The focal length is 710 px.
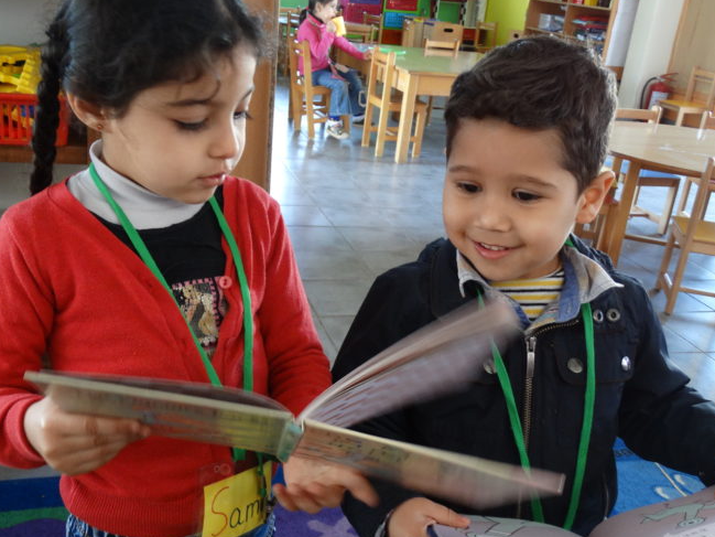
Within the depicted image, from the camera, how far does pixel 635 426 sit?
41.2 inches

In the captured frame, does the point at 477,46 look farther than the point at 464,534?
Yes

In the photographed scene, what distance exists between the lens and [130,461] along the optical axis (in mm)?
845

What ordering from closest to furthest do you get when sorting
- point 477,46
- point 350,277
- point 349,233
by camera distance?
point 350,277
point 349,233
point 477,46

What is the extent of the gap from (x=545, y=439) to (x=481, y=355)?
14 cm

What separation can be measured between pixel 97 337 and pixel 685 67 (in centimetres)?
794

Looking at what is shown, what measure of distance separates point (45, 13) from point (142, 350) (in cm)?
55

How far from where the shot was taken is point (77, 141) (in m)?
1.74

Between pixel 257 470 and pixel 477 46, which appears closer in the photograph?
pixel 257 470

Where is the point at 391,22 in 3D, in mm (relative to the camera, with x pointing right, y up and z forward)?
(513, 3736, 10829)

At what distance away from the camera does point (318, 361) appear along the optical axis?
958mm

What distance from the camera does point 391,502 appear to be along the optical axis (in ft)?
2.73

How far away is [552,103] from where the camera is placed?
0.86m

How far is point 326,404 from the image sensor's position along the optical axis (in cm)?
68

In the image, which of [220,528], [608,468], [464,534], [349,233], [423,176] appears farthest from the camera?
[423,176]

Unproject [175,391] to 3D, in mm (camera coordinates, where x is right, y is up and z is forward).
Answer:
(-150, -102, 574)

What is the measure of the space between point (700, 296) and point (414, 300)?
325cm

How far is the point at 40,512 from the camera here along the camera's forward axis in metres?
1.70

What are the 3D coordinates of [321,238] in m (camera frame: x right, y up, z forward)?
(-0.20, 0.17, 3.95)

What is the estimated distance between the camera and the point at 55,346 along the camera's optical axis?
0.83 metres

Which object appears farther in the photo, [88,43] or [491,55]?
[491,55]

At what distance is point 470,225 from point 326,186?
4161mm

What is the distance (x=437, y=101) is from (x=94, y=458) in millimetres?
9064
